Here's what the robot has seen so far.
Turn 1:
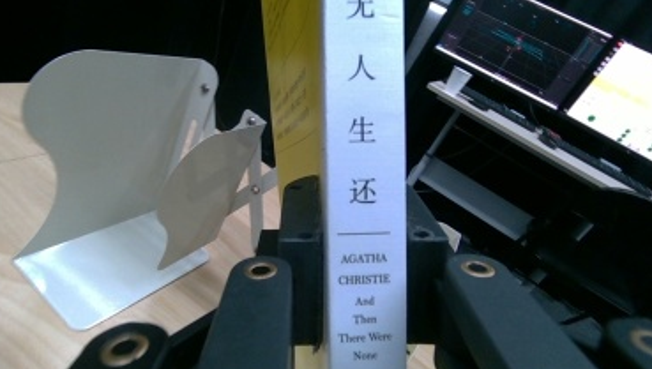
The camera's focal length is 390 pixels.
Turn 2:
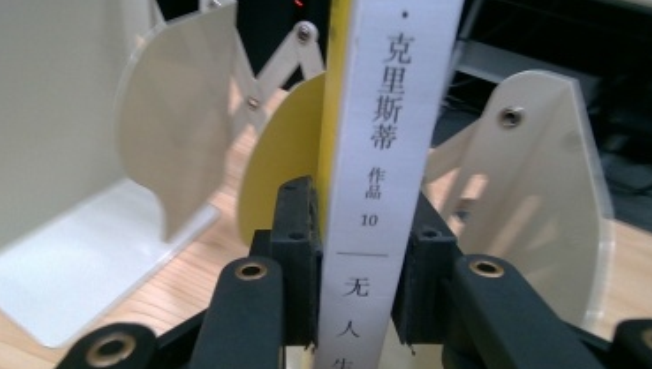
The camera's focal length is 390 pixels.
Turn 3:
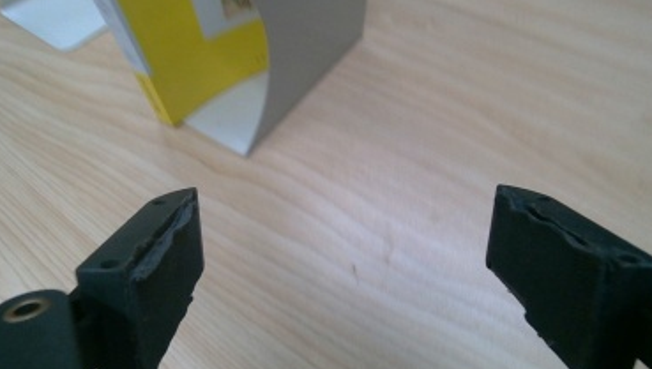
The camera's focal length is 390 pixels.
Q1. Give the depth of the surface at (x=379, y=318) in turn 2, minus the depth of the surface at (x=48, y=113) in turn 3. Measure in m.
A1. -0.161

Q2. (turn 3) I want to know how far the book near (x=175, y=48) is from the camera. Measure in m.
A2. 0.206

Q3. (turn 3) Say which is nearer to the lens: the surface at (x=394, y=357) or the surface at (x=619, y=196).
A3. surface at (x=394, y=357)

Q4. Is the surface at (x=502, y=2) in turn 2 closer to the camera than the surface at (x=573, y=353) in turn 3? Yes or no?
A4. No.

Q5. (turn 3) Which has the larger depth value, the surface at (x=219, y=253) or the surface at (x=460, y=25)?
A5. surface at (x=460, y=25)

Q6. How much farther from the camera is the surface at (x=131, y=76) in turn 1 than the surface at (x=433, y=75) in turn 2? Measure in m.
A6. 0.219

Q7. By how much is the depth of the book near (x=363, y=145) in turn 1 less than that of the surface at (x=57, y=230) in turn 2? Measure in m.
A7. 0.184

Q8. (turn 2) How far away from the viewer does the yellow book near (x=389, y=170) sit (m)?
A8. 0.068

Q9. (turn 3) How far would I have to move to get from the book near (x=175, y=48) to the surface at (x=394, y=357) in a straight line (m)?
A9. 0.191

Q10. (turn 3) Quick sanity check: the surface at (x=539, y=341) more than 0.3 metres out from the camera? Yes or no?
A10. No.

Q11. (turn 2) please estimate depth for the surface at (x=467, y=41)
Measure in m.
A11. 1.752

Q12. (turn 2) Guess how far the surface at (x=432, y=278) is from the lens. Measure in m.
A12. 0.077

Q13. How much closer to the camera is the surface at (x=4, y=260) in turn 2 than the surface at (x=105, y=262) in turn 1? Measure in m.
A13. 0.092

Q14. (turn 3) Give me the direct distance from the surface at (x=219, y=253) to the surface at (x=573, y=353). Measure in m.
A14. 0.156

